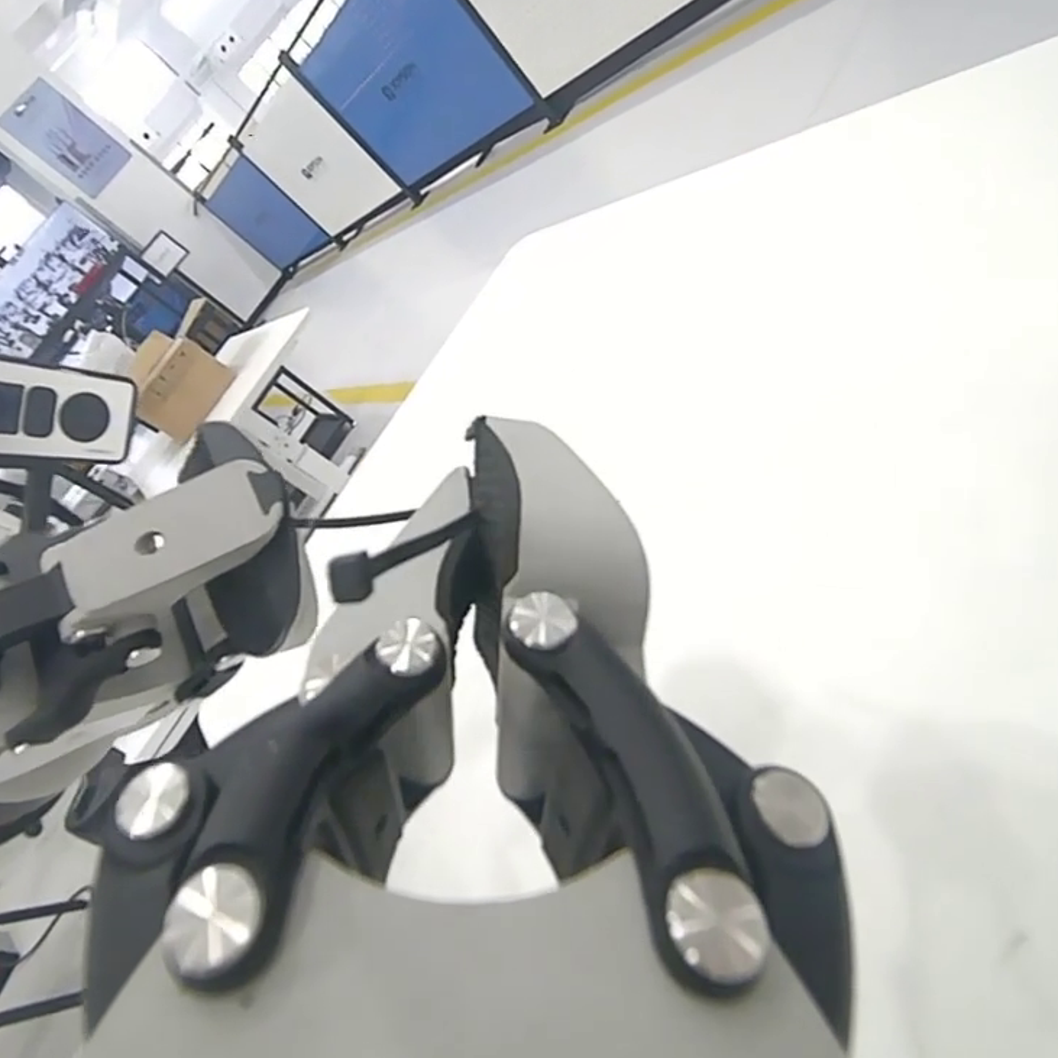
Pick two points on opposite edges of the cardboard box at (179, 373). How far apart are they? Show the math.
Real size ≈ 23.1 cm
Opposite edges: (149, 424), (196, 345)
Size in pixels = √((196 - 149)² + (424 - 345)²) = 92 px
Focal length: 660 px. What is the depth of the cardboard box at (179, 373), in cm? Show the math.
Depth = focal length × real size / size in pixels = 660 × 23.1 / 92 = 165.7 cm
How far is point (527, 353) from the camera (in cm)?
53.7
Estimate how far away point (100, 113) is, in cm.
460.6
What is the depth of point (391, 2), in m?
2.788
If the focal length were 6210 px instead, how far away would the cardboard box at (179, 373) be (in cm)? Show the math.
Depth = focal length × real size / size in pixels = 6210 × 23.1 / 92 = 1559.2 cm
